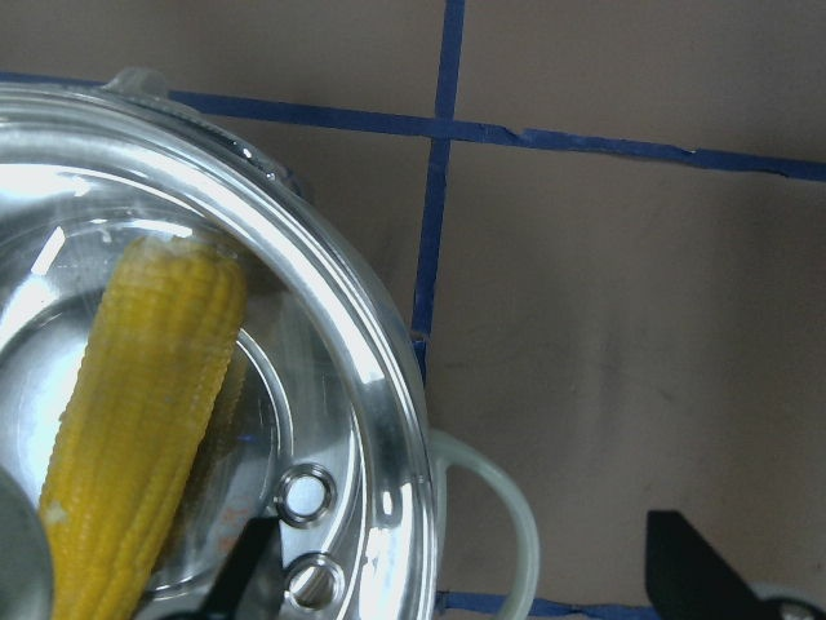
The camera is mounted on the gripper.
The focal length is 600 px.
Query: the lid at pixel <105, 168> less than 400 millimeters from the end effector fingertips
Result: yes
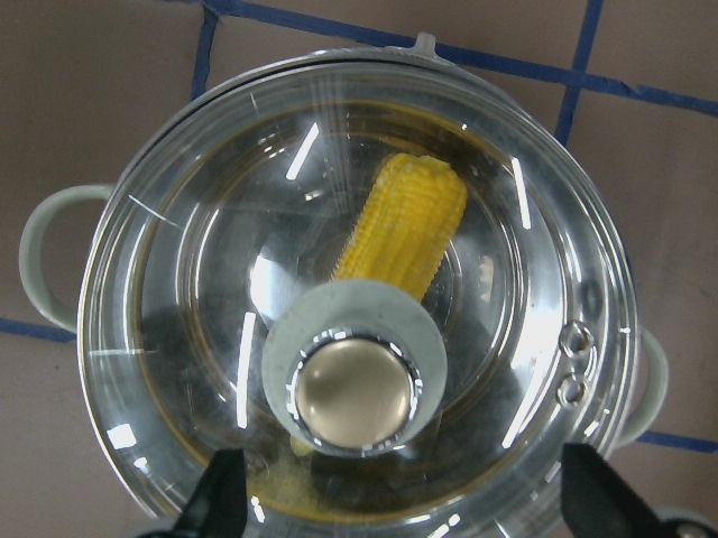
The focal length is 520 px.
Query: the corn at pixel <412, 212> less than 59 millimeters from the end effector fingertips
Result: no
